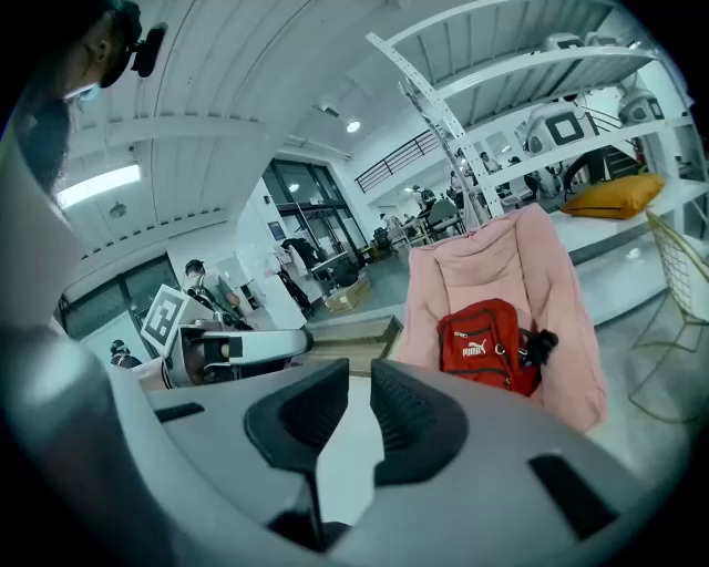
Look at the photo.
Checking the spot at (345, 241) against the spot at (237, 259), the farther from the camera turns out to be the spot at (345, 241).
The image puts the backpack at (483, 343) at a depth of 0.44 m.
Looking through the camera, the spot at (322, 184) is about 5.29 m away.
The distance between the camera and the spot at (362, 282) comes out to 2.69 m.
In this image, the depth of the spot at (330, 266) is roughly 2.89 m.
